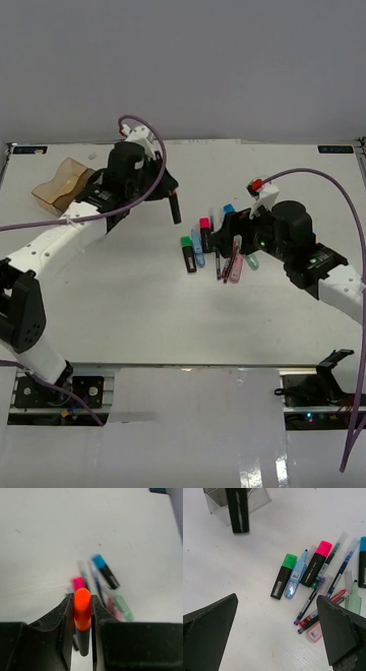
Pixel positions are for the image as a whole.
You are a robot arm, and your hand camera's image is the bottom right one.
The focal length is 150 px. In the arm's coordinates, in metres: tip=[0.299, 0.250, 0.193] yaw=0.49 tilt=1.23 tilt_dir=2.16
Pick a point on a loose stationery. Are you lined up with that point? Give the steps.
Loose stationery: pixel (321, 574)
Going straight down, the gripper lands at: (304, 615)
Error right in the image ≈ 0.041 m
Error up in the image ≈ 0.085 m
Image right, in the arm's axes = (cos(yaw), sin(yaw)) = (cos(0.49), sin(0.49)) = (0.882, 0.471)
Image up, in the arm's axes = (-sin(yaw), cos(yaw)) = (-0.471, 0.882)
Move = error right × image right + error up × image up = 0.041 × (0.882, 0.471) + 0.085 × (-0.471, 0.882) = (-0.004, 0.094) m
Target = tip + move = (0.299, 0.250) + (-0.004, 0.094) = (0.295, 0.344) m
Distance to move = √((-0.004)² + 0.094²) = 0.094 m
Lined up (within 0.02 m)? 0.094 ≥ 0.02, so no
